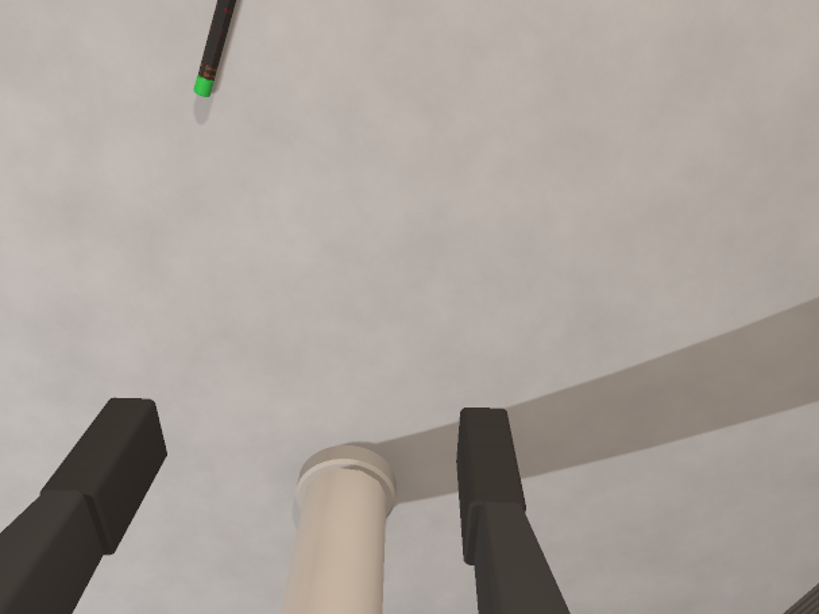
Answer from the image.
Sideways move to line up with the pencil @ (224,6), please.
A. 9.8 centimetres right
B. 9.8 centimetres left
B
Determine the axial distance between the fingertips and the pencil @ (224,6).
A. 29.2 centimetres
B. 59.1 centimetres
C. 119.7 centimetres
A
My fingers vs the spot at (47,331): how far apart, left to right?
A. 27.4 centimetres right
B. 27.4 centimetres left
B
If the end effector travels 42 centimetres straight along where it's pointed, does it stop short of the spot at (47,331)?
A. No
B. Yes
A
